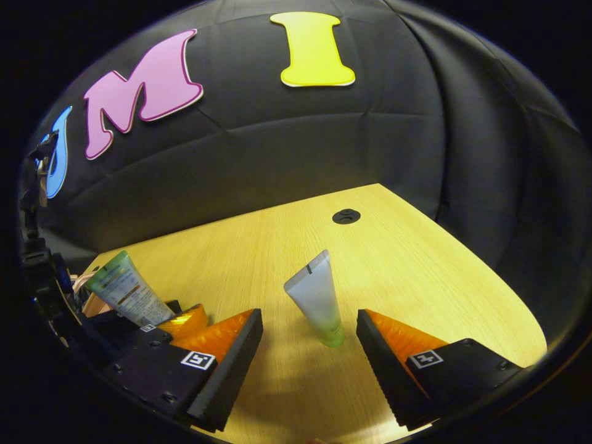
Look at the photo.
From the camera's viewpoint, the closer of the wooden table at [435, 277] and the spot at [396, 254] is the wooden table at [435, 277].
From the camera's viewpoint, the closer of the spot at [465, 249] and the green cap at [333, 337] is the green cap at [333, 337].
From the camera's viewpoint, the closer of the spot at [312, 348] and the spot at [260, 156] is the spot at [312, 348].
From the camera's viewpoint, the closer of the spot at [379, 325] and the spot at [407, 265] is the spot at [379, 325].
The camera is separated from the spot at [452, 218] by 18 inches.
